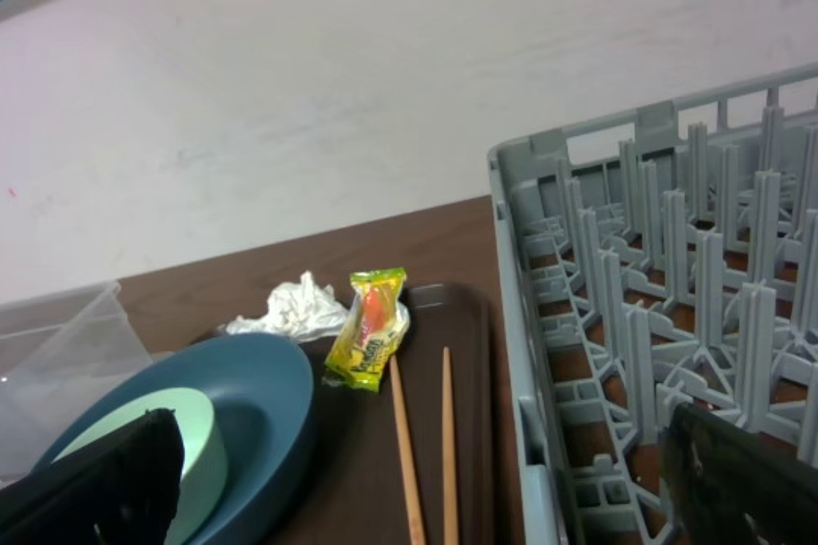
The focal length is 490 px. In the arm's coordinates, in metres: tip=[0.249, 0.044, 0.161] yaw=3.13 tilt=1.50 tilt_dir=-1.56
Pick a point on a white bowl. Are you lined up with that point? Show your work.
White bowl: at (203, 454)
Where the gripper would land if lowered straight down: below the image
Error right in the image: about -0.167 m
Error up in the image: about 0.133 m
Image right, in the arm's axes = (cos(yaw), sin(yaw)) = (cos(3.13), sin(3.13)) = (-1.000, 0.012)
Image up, in the arm's axes = (-sin(yaw), cos(yaw)) = (-0.012, -1.000)
Move = error right * image right + error up * image up = -0.167 * (-1.000, 0.012) + 0.133 * (-0.012, -1.000) = (0.165, -0.135) m
New position = tip + move = (0.249, 0.044) + (0.165, -0.135) = (0.414, -0.091) m
Length of the move = sqrt(0.165^2 + (-0.135)^2) = 0.213 m
Lined up (within 0.02 m)? 0.213 >= 0.02, so no
